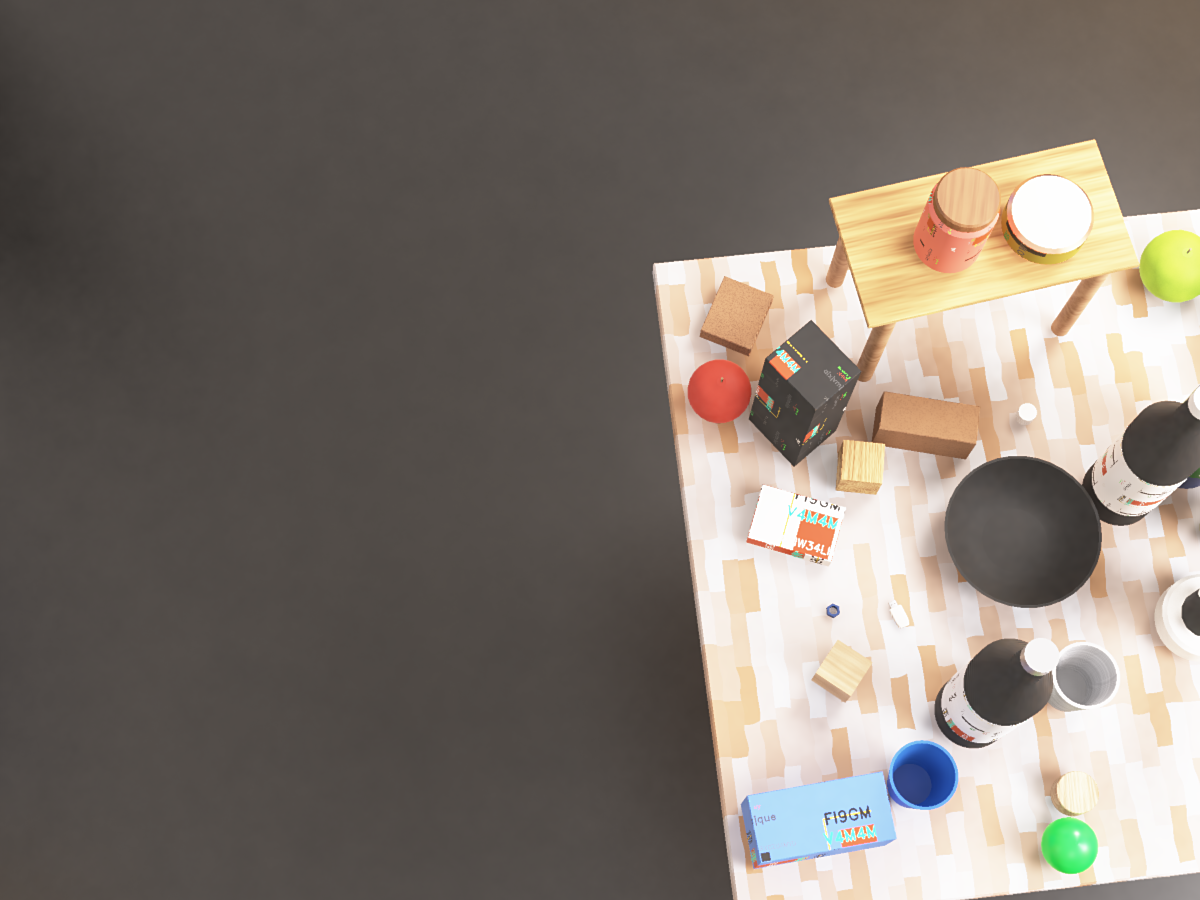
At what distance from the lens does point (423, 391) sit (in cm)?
263.2

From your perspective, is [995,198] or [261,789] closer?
[995,198]

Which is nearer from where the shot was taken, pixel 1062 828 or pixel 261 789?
pixel 1062 828

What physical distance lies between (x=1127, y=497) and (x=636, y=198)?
1.086 m

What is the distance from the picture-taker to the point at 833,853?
1803 millimetres

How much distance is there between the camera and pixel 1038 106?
2.776 meters

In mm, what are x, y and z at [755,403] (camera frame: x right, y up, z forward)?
(161, 48, 1904)

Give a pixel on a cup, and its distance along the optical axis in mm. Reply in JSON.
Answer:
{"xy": [922, 776], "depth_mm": 1847}

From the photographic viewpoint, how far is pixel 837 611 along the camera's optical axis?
189.4cm

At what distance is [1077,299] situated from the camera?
1.899 m

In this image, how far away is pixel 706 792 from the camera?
8.095 feet

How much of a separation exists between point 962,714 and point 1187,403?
1.184ft

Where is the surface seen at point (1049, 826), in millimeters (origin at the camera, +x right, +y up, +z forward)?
(442, -370, 1805)

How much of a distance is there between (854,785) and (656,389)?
97.1cm

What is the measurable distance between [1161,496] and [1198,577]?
0.369 feet

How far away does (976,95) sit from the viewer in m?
2.781

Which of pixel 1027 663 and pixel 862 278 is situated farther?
pixel 862 278

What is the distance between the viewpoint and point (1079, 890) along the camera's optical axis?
243.4cm
